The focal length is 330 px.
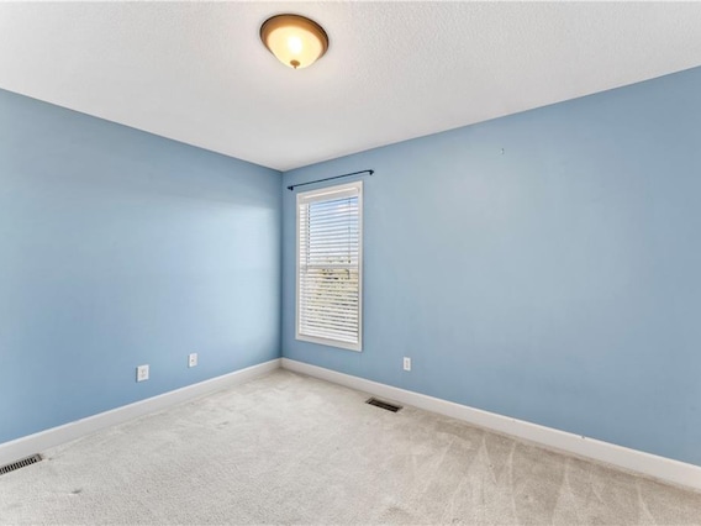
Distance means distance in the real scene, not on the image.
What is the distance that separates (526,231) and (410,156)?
127 centimetres

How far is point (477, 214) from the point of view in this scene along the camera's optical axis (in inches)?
108

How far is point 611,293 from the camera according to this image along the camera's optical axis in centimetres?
214

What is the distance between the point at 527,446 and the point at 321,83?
9.43 feet

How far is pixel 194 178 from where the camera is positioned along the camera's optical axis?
3417mm

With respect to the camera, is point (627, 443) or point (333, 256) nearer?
point (627, 443)

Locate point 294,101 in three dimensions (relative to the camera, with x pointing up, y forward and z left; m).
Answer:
(1.17, 2.45, 0.40)

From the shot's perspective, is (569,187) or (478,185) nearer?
(569,187)

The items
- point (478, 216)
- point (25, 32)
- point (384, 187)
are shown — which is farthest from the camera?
point (384, 187)

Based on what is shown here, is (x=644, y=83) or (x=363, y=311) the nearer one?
(x=644, y=83)

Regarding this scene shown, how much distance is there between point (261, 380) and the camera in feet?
12.4

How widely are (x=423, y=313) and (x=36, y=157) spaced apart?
3194 mm

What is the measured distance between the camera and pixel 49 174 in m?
2.56

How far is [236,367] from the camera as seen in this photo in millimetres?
3745

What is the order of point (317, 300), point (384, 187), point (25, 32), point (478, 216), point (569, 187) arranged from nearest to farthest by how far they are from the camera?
point (25, 32), point (569, 187), point (478, 216), point (384, 187), point (317, 300)

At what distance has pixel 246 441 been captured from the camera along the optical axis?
2.51m

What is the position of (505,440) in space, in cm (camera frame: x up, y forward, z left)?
(-131, 242, -115)

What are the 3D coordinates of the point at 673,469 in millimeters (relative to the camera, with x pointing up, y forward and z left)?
(-1237, 1899, -1934)

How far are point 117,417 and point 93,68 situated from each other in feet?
8.42

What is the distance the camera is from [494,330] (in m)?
2.62

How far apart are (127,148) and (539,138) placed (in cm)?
335

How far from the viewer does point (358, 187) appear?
351 cm

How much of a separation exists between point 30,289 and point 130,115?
147 cm
